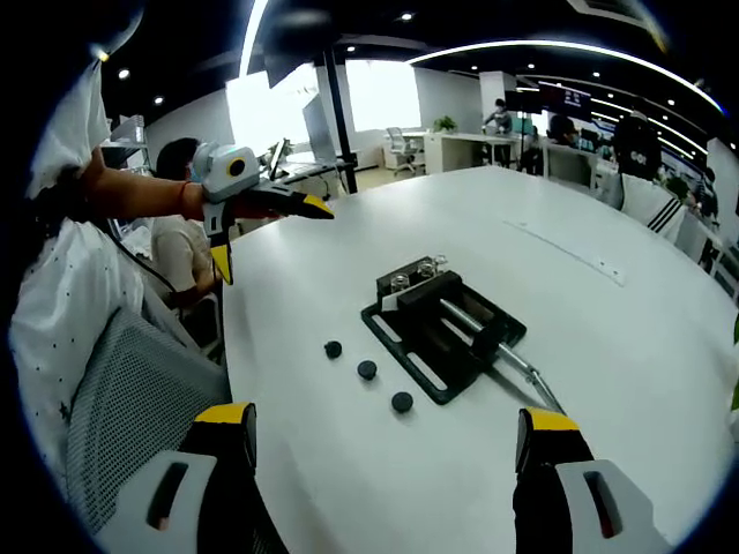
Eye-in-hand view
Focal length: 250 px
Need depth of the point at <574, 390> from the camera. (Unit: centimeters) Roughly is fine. 17
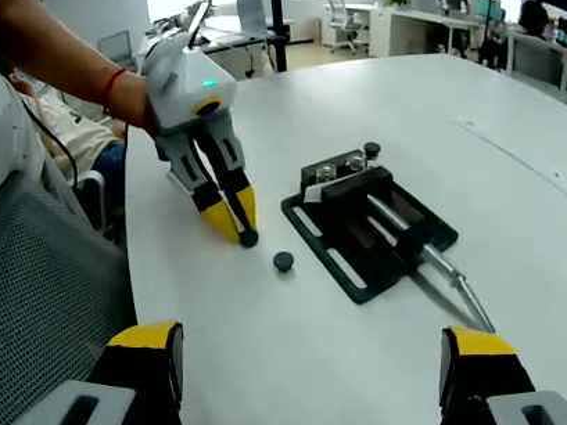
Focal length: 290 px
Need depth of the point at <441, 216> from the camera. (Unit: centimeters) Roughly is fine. 29
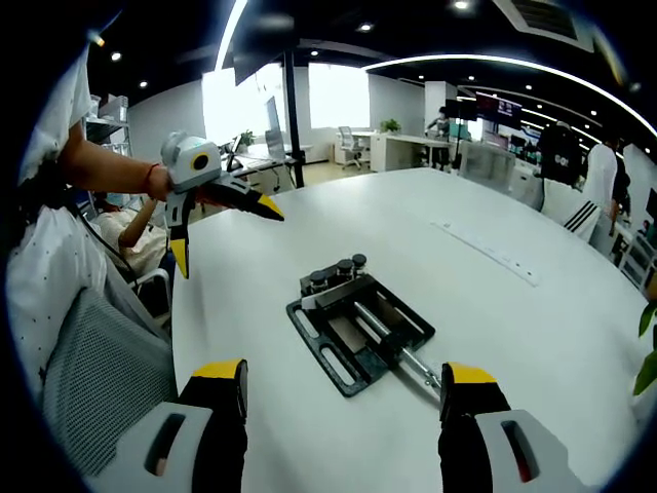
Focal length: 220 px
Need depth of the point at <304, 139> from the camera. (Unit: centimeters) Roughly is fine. 402
